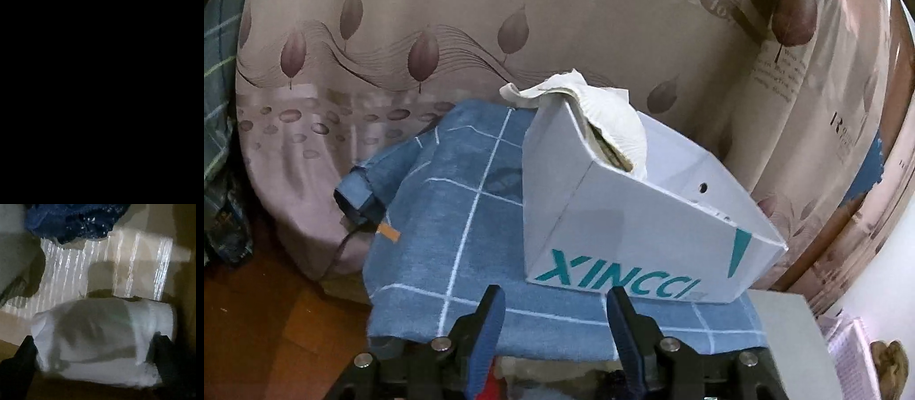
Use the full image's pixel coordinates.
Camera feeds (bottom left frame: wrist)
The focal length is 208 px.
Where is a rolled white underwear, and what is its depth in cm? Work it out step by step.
Location: (104, 340)
Edges: (31, 334), (150, 344)
Apparent span = √((150 − 31)² + (344 − 334)²) = 119 px
Real span ≈ 6.4 cm
Depth = focal length × real span ÷ apparent span = 208 × 6.4 ÷ 119 = 11.2 cm
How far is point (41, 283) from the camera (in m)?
0.147
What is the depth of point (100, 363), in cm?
10.2
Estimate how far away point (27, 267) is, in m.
0.134
